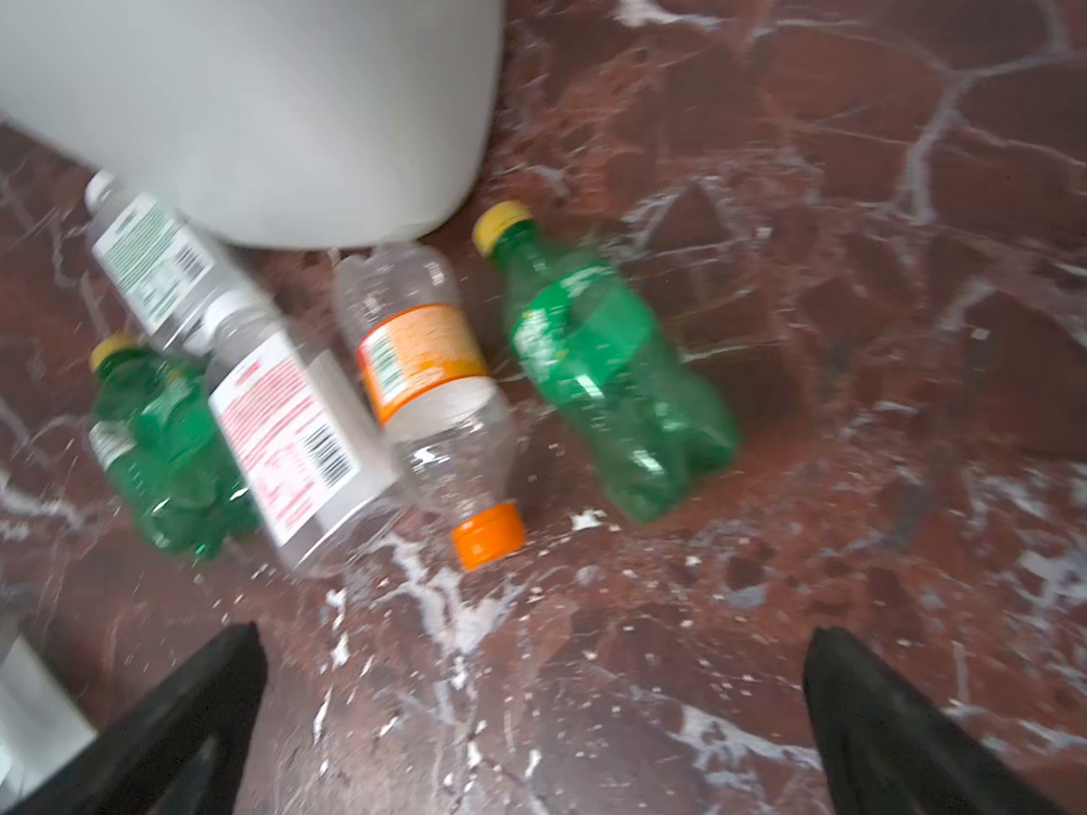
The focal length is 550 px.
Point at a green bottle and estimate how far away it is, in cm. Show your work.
Pixel: (610, 379)
Opposite edges: (498, 203), (692, 488)
Apparent size = sqrt((692 - 498)^2 + (488 - 203)^2) = 345 px
True size: about 15.7 cm
Depth = focal length * true size / apparent size = 550 * 15.7 / 345 = 25.0 cm
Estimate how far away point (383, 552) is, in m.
0.291
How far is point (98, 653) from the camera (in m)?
0.320
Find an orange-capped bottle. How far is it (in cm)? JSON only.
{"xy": [425, 387], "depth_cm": 24.8}
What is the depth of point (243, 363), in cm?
29.3
